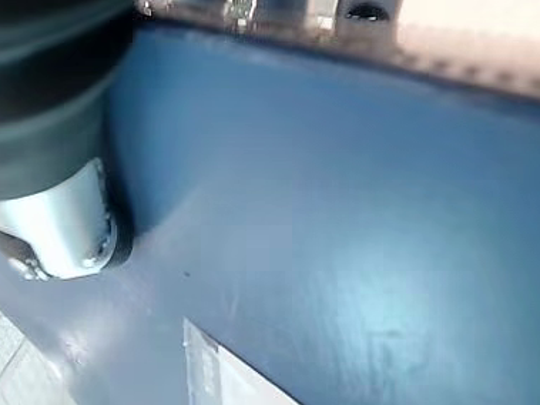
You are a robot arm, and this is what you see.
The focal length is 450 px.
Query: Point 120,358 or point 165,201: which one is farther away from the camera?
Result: Point 120,358.
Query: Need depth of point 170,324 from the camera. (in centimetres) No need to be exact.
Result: 11 cm.
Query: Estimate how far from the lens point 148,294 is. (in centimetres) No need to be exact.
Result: 11 cm.
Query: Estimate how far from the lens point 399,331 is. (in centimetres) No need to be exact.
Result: 7 cm.
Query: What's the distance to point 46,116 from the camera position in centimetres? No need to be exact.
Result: 6 cm.
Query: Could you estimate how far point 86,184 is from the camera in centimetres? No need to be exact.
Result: 8 cm.
